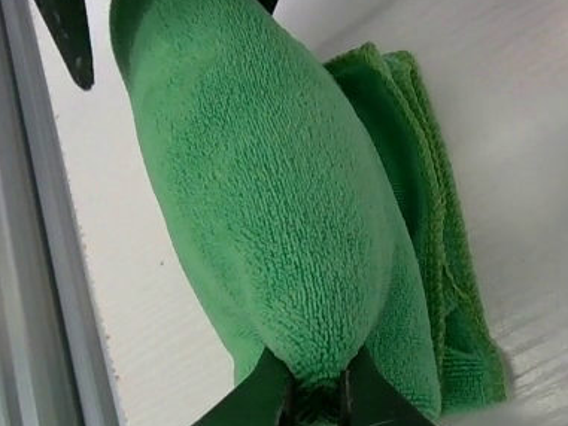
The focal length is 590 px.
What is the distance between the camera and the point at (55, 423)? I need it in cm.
25.9 centimetres.
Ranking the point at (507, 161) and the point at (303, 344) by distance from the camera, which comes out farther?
The point at (507, 161).
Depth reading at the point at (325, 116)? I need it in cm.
14.7 centimetres.
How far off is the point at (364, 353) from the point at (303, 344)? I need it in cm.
1.4 centimetres.
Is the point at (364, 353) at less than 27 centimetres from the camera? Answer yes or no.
Yes.
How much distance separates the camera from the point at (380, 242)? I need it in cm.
13.5 centimetres.
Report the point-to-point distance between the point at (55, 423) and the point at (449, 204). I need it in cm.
19.5 centimetres.
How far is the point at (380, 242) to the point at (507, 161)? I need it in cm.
7.8 centimetres.
